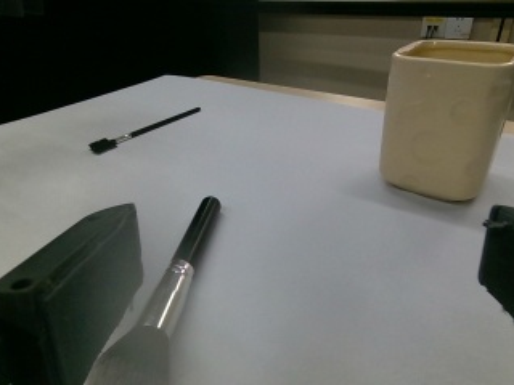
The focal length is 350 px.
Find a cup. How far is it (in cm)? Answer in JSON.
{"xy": [452, 76], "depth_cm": 23.0}
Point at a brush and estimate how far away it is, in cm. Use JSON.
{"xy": [132, 364], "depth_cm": 15.8}
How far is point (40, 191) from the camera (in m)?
0.328
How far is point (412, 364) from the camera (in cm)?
16.8
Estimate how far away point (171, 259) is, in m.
0.240
